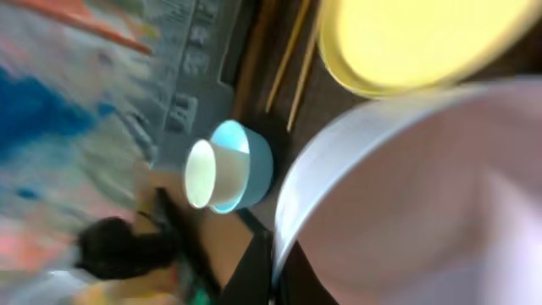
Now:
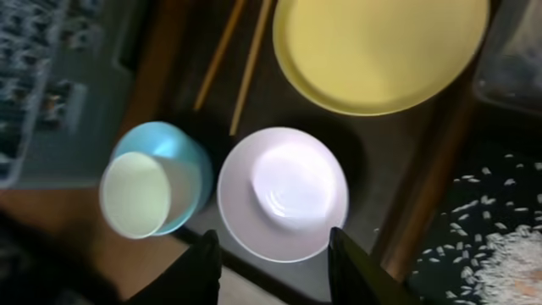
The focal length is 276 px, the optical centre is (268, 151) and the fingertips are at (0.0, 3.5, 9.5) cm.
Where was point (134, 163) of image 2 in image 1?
[201, 147]
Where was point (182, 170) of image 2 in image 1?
[239, 158]
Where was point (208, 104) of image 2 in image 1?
[276, 106]
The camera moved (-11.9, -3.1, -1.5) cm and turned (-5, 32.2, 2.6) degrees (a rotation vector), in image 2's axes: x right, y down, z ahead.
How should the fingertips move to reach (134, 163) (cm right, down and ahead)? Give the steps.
Same point in image 1: (201, 147)
Lens distortion: small
Corrected for the turn = (201, 147) rotated by (5, -32.2, -2.6) degrees = (-18, 125)
Shift in x = -18 − 134 = -152 px
Pixels from centre = -18 − 268 = -286 px
Depth = (focal length × move right − pixels from centre × move ahead) / shift = (276 × (-11.9) − (-286) × (-1.5)) / (-152) = (-3284.4 − 429) / (-152) = -3713.4 / (-152) = 24.4 cm
Right of the camera ≈ -12.0 cm
Down from the camera ≈ 1.1 cm
Offset = (right, down, depth) − fingertips = (-12.0, 1.1, 24.4) − (0.0, 3.5, 9.5) = (-12.0, -2.4, 14.9) cm
Between the fingers? no
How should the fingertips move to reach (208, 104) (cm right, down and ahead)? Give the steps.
Same point in image 1: (276, 106)
Lens distortion: small
Corrected for the turn = (276, 106) rotated by (5, -32.2, -2.6) degrees = (100, 74)
Shift in x = 100 − 208 = -108 px
Pixels from centre = 100 − 268 = -168 px
Depth = (focal length × move right − pixels from centre × move ahead) / shift = (276 × (-11.9) − (-168) × (-1.5)) / (-108) = (-3284.4 − 252) / (-108) = -3536.4 / (-108) = 32.7 cm
Right of the camera = (x − centre x) × depth / focal length = (208 − 268) × 32.7 / 276 = -7.1 cm
Down from the camera = (y − centre y) × depth / focal length = (104 − 151) × 32.7 / 276 = -5.6 cm
Offset = (right, down, depth) − fingertips = (-7.1, -5.6, 32.7) − (0.0, 3.5, 9.5) = (-7.1, -9.1, 23.2) cm
Between the fingers? no
